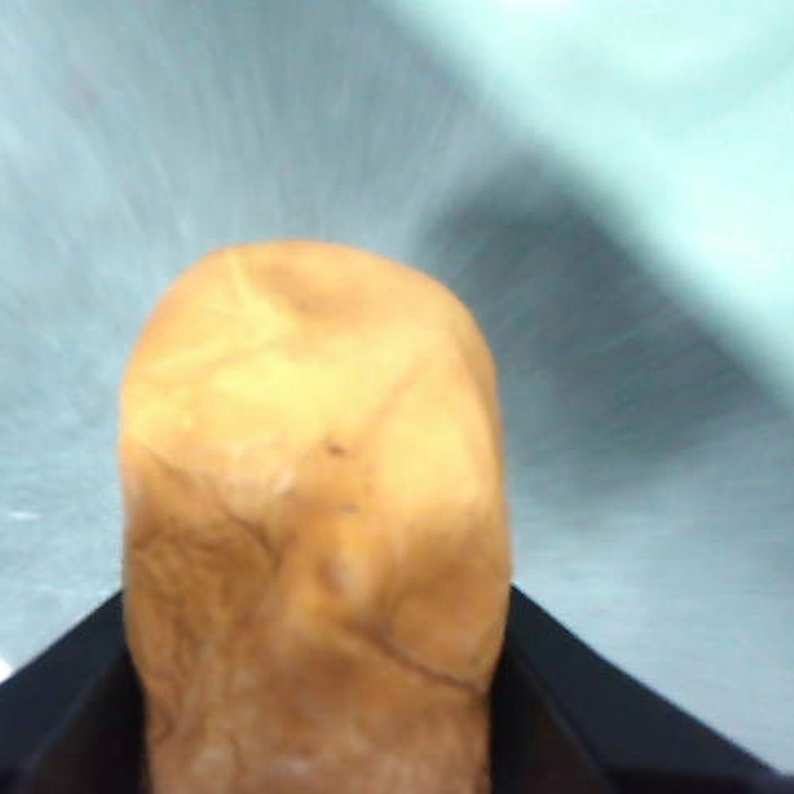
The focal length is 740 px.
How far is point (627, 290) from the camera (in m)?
0.194
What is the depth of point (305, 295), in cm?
9.7
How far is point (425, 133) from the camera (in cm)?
19.5
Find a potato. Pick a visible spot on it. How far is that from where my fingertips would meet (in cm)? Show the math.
Where the fingertips would meet: at (315, 573), depth ≈ 12.3 cm
Potato: at (316, 553), depth ≈ 7.2 cm
Ahead = object depth - fingertip depth = 7.2 - 12.3 = -5.1 cm
Right of the fingertips ≈ 0.0 cm
Down from the fingertips ≈ -1.4 cm
Total distance = sqrt(ahead^2 + right^2 + down^2) = sqrt((-5.1)^2 + 0.0^2 + (-1.4)^2) = 5.3 cm
